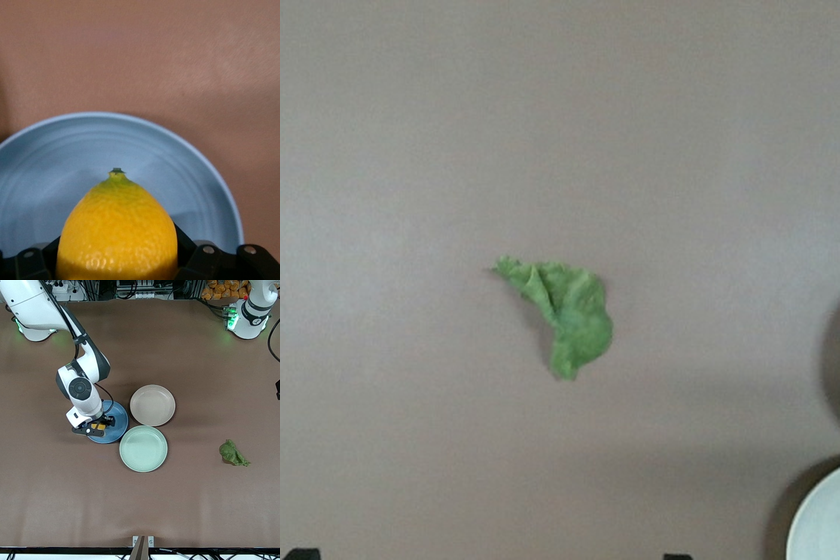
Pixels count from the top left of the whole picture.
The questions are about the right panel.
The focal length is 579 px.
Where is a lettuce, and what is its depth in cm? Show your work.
Location: (566, 313)
Opposite edges: (538, 262), (595, 358)
Apparent size = √((595 − 538)² + (358 − 262)²) = 112 px
Actual size ≈ 10.6 cm
Depth = focal length × actual size ÷ apparent size = 579 × 10.6 ÷ 112 = 54.8 cm
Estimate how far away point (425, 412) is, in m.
0.570
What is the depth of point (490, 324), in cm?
56.3
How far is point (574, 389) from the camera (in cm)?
57.0
